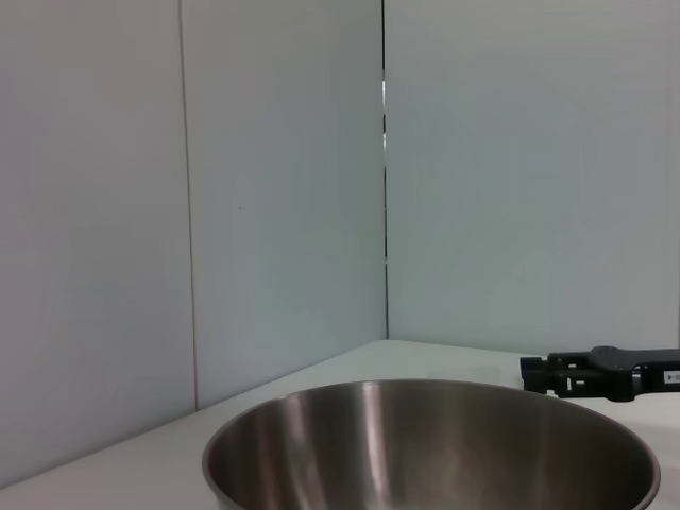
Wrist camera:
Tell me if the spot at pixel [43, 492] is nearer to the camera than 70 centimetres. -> yes
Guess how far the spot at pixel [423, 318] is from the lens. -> 96.4 centimetres
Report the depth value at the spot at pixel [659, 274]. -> 77.5 centimetres
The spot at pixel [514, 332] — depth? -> 88.1 centimetres
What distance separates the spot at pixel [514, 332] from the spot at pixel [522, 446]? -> 51.5 centimetres
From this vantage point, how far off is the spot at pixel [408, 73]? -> 95.4 centimetres
